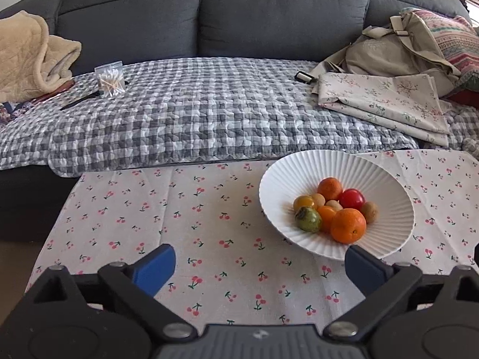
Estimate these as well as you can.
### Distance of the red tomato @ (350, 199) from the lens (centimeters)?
37.1 centimeters.

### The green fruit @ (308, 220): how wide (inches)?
1.3 inches.

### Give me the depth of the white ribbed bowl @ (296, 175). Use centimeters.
41.4 centimeters.

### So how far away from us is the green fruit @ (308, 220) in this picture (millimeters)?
325 millimeters.

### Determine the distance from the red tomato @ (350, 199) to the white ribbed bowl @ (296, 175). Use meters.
0.089 meters.

